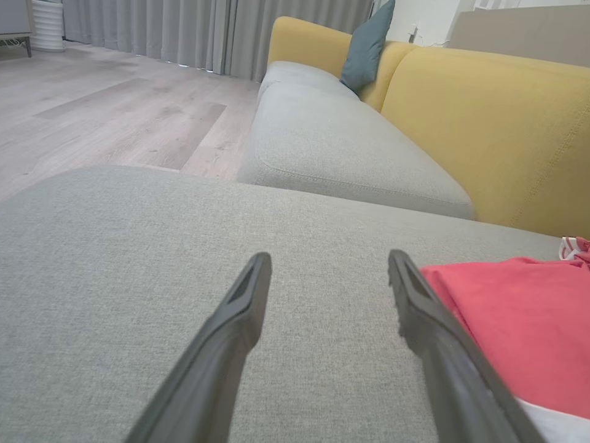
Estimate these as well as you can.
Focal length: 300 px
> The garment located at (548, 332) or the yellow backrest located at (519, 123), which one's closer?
The nearer one is the garment.
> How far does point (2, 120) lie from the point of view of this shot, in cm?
It's about 134.8 cm away.
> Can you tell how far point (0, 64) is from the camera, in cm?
203.7 cm from the camera.
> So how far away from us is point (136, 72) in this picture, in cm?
About 261.5 cm from the camera.
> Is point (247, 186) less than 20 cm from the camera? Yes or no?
No.
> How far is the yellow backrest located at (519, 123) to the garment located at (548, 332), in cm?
Best guess: 65.5 cm.
